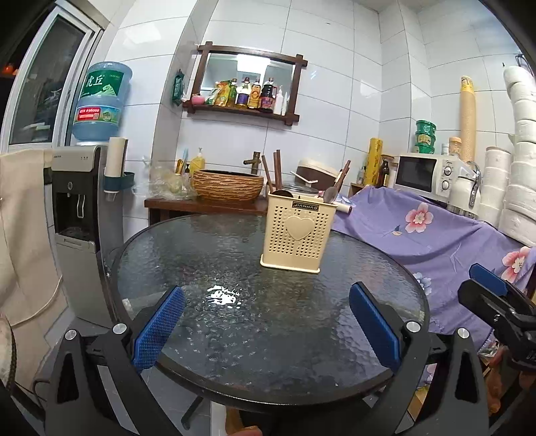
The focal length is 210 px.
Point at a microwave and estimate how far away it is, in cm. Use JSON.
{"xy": [428, 176], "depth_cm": 82.5}
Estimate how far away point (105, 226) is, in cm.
73.8
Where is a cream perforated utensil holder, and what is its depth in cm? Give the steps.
Position in the image: (298, 224)
Edge pixels: (265, 229), (328, 237)
Size in pixels = √((328 - 265)² + (237 - 229)²) = 64 px
Real size ≈ 13.2 cm
Depth = focal length × real size / size in pixels = 210 × 13.2 / 64 = 43.3 cm
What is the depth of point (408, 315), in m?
0.307
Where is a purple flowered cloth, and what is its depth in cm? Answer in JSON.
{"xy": [438, 244], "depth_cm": 61.6}
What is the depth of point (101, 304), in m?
0.733
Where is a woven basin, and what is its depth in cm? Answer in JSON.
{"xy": [211, 183], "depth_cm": 93.7}
